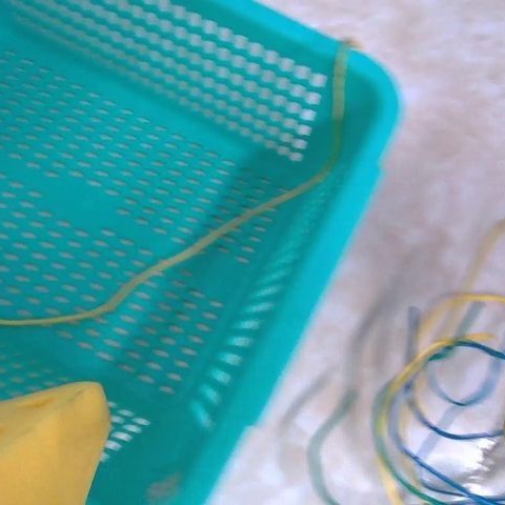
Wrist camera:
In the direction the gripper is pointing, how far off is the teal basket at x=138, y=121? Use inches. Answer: 10.2 inches.
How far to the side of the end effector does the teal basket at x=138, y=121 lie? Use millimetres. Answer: 130 millimetres left.
